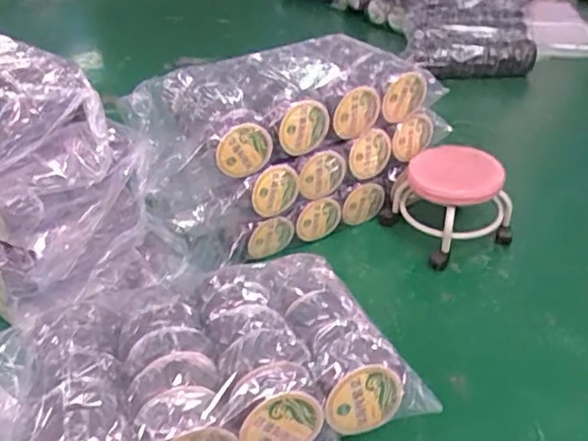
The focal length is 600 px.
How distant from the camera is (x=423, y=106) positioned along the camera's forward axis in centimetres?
169.3

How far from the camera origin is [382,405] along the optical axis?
111.1 cm

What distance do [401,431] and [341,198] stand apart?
2.276 ft

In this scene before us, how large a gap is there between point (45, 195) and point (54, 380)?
479mm

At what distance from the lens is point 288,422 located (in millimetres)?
1048

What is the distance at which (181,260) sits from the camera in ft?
5.148

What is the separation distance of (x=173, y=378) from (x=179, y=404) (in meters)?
0.056

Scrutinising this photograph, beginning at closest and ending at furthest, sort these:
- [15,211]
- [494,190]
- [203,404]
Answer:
[203,404] < [15,211] < [494,190]

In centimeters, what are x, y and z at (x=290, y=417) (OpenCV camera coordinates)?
(-0.6, 34.4, 104.0)

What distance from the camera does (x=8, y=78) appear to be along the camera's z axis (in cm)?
133.2

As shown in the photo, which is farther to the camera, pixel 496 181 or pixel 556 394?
pixel 496 181

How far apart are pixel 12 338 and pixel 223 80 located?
869mm

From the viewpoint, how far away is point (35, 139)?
130.9 centimetres

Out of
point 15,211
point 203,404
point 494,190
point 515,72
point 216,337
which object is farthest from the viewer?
point 515,72

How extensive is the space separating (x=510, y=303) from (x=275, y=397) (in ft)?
2.685

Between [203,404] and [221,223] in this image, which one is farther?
[221,223]

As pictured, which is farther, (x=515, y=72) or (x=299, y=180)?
(x=515, y=72)

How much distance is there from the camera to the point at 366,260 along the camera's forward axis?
1.804 m

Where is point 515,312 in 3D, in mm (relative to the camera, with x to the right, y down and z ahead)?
(566, 236, 1555)

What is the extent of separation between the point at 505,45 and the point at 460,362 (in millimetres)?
1656

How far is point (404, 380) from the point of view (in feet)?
3.606

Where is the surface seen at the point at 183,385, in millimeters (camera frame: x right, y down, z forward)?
(-191, 285, 1018)

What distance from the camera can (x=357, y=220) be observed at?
5.960 feet
